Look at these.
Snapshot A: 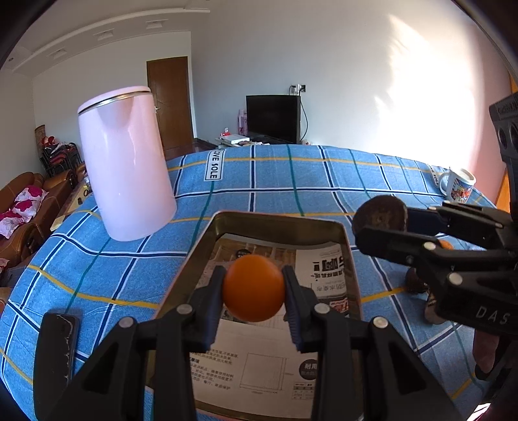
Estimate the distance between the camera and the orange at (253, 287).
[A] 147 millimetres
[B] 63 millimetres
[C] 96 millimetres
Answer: [C]
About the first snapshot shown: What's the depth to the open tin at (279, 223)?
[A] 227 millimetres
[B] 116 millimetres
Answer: [A]
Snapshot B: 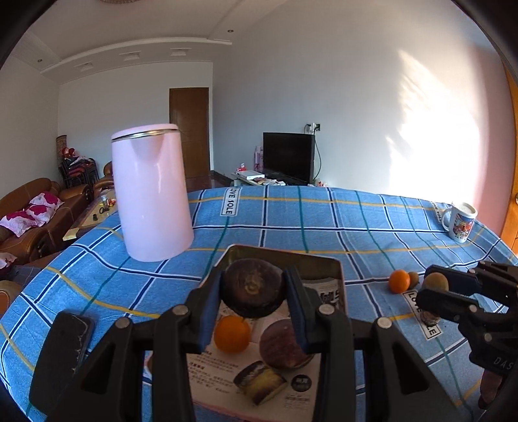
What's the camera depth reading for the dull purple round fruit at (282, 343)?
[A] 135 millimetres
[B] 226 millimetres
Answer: [A]
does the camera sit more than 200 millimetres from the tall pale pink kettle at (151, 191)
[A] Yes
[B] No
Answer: [A]
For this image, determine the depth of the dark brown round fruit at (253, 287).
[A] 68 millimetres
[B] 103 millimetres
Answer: [B]
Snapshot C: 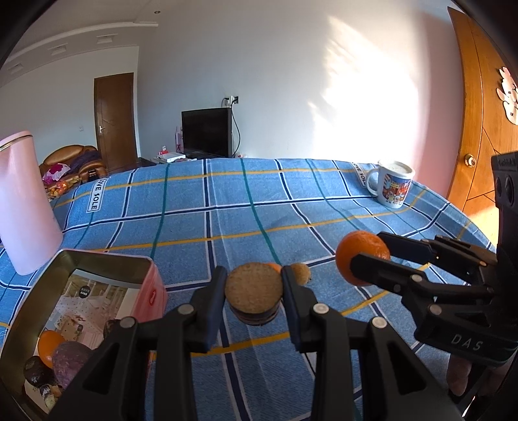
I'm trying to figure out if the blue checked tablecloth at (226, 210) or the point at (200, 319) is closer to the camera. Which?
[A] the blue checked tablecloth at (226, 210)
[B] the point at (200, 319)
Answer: [B]
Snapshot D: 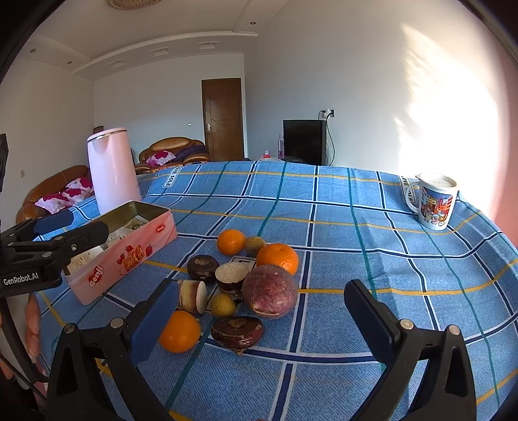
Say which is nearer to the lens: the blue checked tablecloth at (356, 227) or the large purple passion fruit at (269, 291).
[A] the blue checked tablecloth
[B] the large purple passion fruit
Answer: [B]
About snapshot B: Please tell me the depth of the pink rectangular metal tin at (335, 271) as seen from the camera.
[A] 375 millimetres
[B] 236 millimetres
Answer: [B]
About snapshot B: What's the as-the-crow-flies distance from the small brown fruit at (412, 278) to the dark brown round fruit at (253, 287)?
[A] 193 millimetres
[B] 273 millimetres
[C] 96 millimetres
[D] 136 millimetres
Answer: [B]
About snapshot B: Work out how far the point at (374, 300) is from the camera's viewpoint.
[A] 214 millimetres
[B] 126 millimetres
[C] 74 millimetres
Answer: [A]
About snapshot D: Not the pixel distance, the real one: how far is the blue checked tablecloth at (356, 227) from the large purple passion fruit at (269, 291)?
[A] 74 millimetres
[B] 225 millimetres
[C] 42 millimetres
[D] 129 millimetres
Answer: [B]
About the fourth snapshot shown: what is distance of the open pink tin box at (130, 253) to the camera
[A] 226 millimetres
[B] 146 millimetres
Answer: [A]
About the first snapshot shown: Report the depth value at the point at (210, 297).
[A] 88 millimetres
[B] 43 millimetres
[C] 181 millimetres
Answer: [A]
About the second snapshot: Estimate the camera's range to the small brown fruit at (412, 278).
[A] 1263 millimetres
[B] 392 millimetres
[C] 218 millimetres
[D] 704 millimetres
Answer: [C]
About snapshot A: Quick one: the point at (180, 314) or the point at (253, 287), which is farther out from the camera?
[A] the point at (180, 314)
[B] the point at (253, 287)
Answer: [B]
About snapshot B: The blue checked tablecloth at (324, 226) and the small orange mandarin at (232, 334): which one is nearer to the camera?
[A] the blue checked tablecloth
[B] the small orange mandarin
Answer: [B]
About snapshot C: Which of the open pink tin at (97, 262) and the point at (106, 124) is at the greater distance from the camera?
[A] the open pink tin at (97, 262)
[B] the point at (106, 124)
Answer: [B]
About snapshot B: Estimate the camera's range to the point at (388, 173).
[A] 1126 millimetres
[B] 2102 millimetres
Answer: [A]
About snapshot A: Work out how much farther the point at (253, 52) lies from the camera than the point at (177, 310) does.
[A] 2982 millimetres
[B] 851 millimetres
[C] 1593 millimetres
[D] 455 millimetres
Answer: [C]
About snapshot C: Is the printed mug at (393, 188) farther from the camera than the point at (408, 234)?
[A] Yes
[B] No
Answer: [A]
